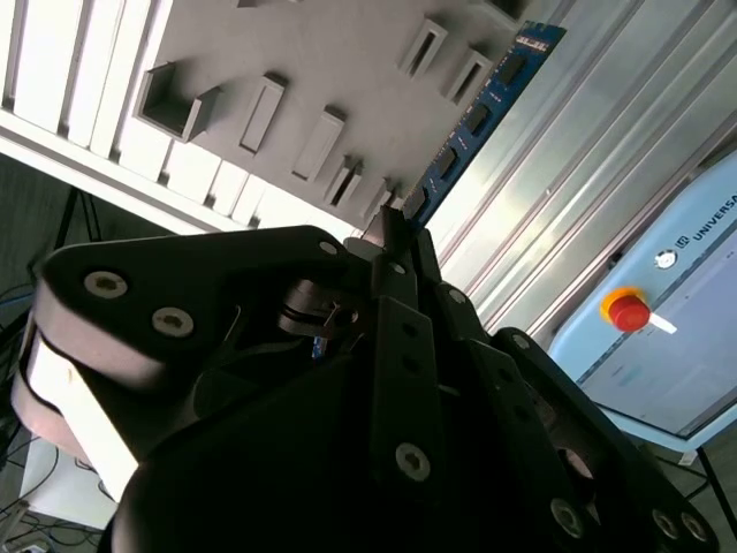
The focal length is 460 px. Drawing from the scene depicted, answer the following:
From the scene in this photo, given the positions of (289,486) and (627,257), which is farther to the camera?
(627,257)

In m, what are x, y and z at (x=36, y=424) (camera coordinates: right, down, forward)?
(-0.064, 0.030, 0.088)

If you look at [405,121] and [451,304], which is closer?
[451,304]

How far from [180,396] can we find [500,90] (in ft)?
0.436

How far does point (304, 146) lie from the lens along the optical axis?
1.109 feet

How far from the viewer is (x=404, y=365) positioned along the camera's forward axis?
8.7 centimetres

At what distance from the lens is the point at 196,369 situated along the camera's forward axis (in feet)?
0.240

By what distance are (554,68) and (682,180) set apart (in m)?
0.145

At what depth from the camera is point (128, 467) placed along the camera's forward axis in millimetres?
66

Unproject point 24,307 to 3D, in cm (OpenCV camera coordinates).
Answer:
(-109.1, 10.9, 143.7)

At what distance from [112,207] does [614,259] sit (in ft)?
4.091

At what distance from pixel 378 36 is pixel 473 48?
66mm

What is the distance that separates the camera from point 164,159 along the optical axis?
360mm

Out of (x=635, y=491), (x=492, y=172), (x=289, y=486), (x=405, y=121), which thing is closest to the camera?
(x=289, y=486)

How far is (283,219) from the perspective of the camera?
38.5 centimetres

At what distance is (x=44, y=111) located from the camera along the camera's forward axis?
1.118 feet

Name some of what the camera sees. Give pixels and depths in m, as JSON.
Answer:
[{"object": "ram", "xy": [478, 111], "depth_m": 0.155}]

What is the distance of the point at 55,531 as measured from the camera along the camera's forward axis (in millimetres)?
2081
